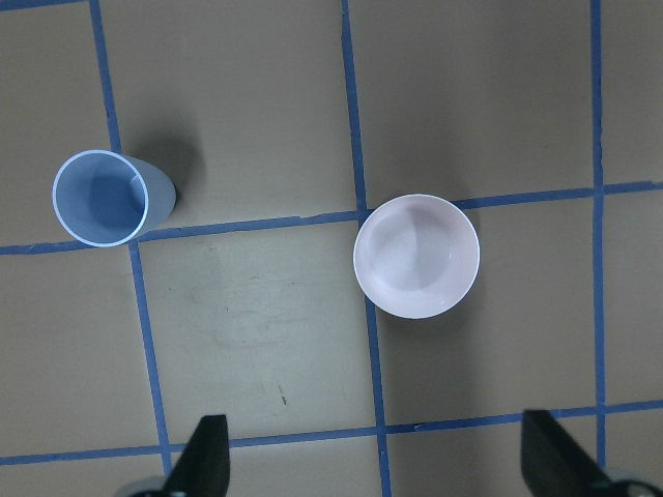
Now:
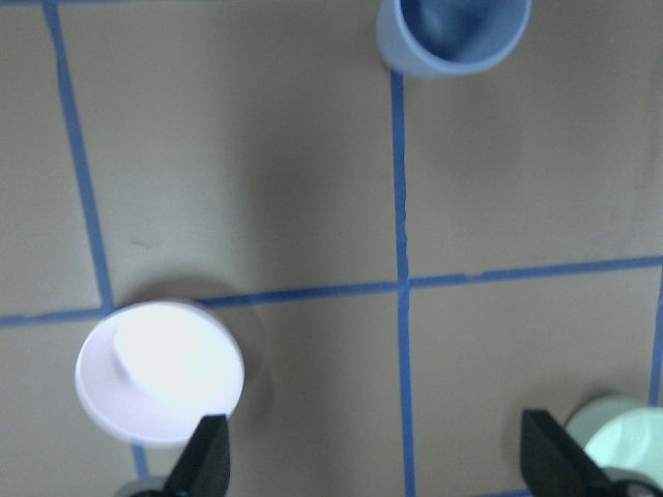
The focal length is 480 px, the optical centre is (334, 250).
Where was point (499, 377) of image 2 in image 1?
out of view
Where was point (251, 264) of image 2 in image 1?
[474, 173]
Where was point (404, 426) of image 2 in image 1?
[597, 318]
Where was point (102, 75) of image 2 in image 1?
[372, 27]
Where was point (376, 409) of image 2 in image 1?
[573, 302]
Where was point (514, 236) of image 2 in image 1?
out of view
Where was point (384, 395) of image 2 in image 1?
[581, 289]
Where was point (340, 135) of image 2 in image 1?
[549, 65]
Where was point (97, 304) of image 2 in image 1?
[355, 207]
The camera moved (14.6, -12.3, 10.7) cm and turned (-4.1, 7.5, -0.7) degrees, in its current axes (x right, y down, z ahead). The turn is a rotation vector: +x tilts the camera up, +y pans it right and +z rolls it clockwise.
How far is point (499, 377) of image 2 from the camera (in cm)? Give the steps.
Same point in image 1: out of view, so can't triangulate
Estimated depth ≈ 44.0 cm
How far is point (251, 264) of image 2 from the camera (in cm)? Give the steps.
Same point in image 1: (474, 173)
Lens distortion: small
With the camera's turn undone = (474, 173) rotated by (4.1, -7.5, 0.7) degrees = (410, 141)
Disparity in x = 410 - 251 = 159 px
Pixels from centre = 410 - 334 = 76 px
Depth = (focal length * move right - pixels from centre * move ahead) / disparity = (480 * 14.6 - 76 * 10.7) / 159 = (7008 - 813.2) / 159 = 6194.8 / 159 = 39.0 cm
